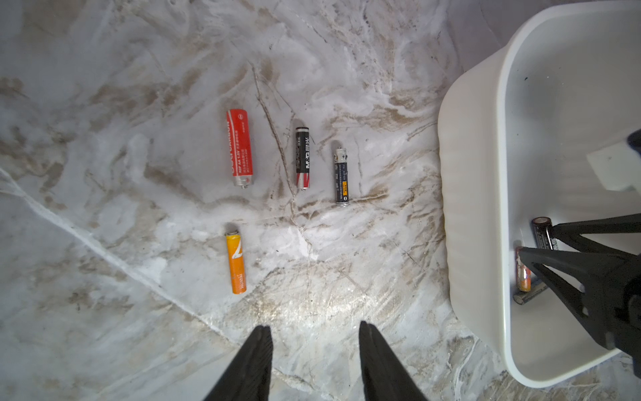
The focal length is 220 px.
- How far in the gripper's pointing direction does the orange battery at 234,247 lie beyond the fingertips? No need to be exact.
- 3 inches or so.
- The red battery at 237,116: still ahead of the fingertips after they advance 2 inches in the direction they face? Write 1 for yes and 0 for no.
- 1
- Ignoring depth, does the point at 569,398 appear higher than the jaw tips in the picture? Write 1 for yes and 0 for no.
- 0.
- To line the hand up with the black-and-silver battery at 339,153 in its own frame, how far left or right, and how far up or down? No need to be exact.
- The sideways and vertical offset from the gripper's axis to the black-and-silver battery at 339,153 is 1 inch to the right and 2 inches up.
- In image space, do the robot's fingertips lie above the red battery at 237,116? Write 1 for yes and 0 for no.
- 0.
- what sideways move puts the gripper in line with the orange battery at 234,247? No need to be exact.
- 2 inches to the left to line up with the orange battery at 234,247.
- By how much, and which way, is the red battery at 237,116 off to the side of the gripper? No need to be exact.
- Around 2 inches to the left.
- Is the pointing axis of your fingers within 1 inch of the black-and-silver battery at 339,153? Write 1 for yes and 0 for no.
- 0
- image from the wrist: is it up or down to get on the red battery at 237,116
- Move up in the image.
